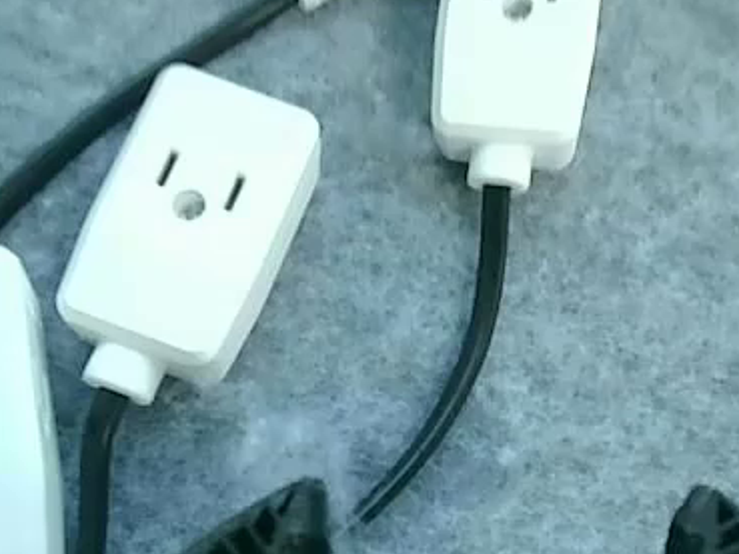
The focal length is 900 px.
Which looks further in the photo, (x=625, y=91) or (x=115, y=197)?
(x=625, y=91)

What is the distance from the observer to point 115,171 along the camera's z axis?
153 mm

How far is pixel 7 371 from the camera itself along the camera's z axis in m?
0.131

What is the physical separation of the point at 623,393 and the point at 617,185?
0.044 meters

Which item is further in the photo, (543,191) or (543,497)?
(543,191)

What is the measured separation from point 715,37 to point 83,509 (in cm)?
16.3

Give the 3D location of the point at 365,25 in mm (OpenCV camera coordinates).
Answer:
(-1, -52, 193)

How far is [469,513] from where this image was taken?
154 mm

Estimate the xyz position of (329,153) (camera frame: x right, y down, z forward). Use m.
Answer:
(-0.008, -0.024, 0.180)

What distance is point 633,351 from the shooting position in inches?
6.69

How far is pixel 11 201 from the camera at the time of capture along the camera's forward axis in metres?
0.166

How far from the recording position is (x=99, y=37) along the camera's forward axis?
7.25 inches

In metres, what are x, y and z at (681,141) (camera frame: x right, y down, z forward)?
(0.065, -0.028, 0.190)

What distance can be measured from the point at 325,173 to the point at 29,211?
5.5cm

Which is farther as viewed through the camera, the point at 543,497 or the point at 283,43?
the point at 283,43

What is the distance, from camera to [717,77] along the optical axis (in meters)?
0.198

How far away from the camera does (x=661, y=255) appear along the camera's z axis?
179 mm

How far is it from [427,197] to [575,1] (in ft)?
0.147

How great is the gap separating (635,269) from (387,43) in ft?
0.227

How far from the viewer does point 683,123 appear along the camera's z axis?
0.192 metres
